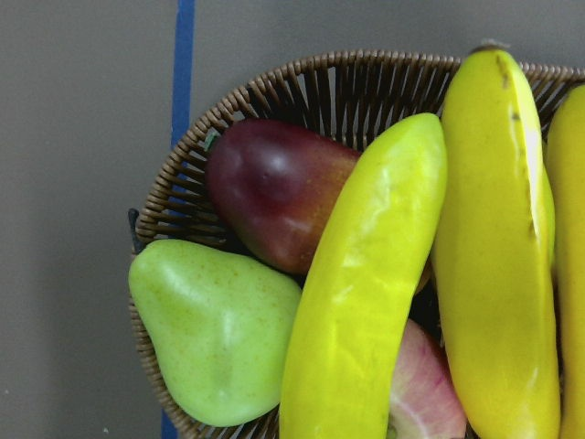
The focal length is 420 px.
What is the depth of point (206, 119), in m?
0.200
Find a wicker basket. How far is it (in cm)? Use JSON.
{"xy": [344, 95], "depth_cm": 21.2}
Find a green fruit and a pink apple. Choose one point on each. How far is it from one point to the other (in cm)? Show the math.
Green fruit: at (216, 310), depth ≈ 17.5 cm
Pink apple: at (425, 406), depth ≈ 17.5 cm
Offset in the image plane ≈ 9.6 cm
Depth offset = 17.5 − 17.5 = 0.0 cm
Distance = √(offset in the image plane² + depth offset²) = √(9.6² + 0.0²) = 9.6 cm
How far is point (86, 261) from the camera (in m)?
0.250
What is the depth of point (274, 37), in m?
0.237
